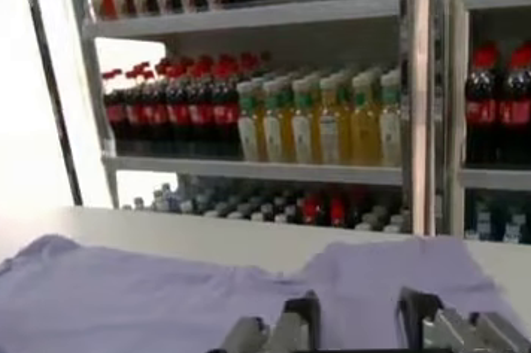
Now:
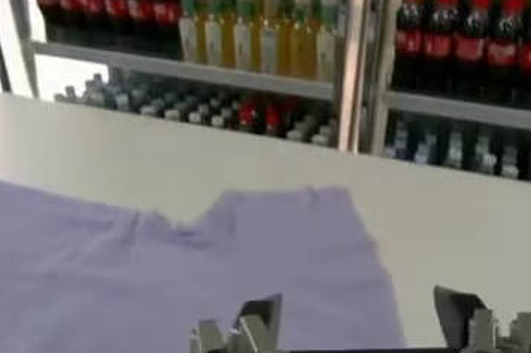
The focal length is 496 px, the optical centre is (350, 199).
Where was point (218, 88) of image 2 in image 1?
[282, 186]
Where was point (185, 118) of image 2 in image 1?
[248, 218]
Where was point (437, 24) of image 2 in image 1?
[513, 89]
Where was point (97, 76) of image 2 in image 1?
[166, 186]
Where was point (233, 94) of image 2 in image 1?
[297, 191]
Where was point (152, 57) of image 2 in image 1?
[216, 160]
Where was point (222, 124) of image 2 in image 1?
[286, 221]
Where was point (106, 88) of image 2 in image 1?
[173, 197]
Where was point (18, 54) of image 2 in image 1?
[102, 174]
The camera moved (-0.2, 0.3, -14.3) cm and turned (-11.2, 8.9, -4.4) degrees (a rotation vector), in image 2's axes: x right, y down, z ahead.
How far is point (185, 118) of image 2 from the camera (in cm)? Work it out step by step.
Match in image 1: (248, 218)
Lens distortion: small
Without the rotation = (248, 218) rotated by (11.2, -8.9, 4.4) degrees = (165, 107)
Parallax in x = 165 − 185 = -20 px
Pixels from centre = 165 − 350 = -185 px
Depth = (focal length × move right − pixels from centre × move ahead) / parallax = (496 × (-0.2) − (-185) × (-14.3)) / (-20) = (-99.2 − 2645.5) / (-20) = -2744.7 / (-20) = 137.2 cm
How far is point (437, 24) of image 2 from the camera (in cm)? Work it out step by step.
Match in image 1: (513, 89)
Lens distortion: small
Without the rotation = (513, 89) rotated by (11.2, -8.9, 4.4) degrees = (450, -1)
Parallax in y = -1 − 24 = -25 px
Pixels from centre = -1 − 199 = -200 px
Depth = (focal length × move down − pixels from centre × move ahead) / parallax = (496 × 0.3 − (-200) × (-14.3)) / (-25) = (148.8 − 2860) / (-25) = -2711.2 / (-25) = 108.4 cm
